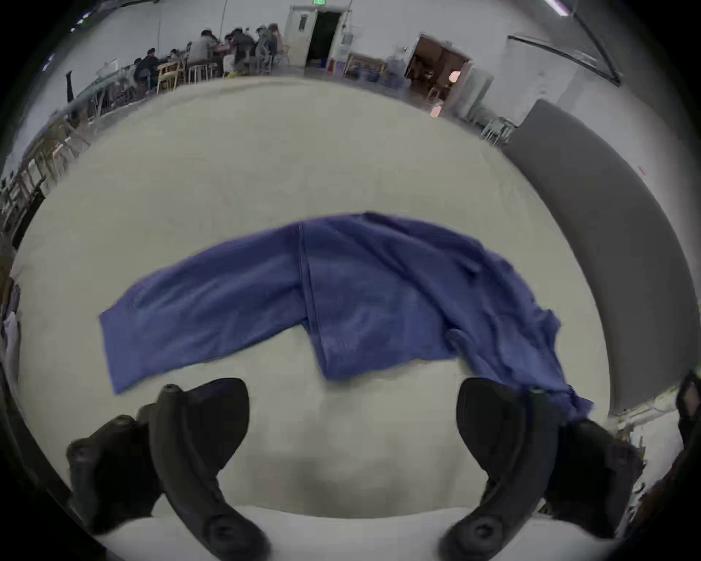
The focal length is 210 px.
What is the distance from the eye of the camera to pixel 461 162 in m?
0.47

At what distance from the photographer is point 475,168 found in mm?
488

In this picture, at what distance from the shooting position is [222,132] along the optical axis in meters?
0.29

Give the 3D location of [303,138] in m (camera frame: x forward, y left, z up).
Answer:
(0.318, 0.087, 0.262)

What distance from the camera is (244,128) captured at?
1.004ft

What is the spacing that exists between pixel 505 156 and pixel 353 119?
43.34 inches

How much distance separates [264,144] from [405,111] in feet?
2.19

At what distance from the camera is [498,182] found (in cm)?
50.6

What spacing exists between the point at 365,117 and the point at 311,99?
18.6cm

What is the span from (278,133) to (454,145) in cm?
55.9

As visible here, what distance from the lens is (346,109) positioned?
46.5 centimetres

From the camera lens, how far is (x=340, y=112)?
1.432 feet

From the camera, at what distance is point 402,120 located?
534mm

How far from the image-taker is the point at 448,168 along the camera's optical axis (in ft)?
1.35

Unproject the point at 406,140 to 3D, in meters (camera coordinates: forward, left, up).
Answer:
(0.429, -0.137, 0.348)

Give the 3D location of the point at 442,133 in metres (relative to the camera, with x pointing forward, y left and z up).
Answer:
(0.596, -0.338, 0.547)
